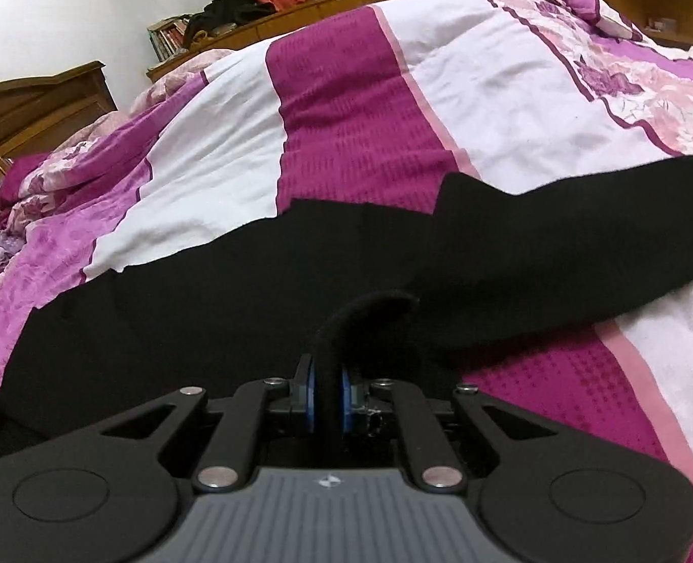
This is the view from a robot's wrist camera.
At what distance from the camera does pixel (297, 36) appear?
From the lens, pixel (297, 36) is about 0.519 meters away.

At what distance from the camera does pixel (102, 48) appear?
From the lens, pixel (102, 48) is about 1.571 meters away.

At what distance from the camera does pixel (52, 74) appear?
From the lens, pixel (52, 74) is about 1.231 meters away.

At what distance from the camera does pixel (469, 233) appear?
From the lens, pixel (469, 233) is about 0.219 meters away.

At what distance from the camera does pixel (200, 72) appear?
From the lens, pixel (200, 72) is about 0.642 meters away.

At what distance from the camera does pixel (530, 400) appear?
From the lens, pixel (530, 400) is about 0.152 meters away.

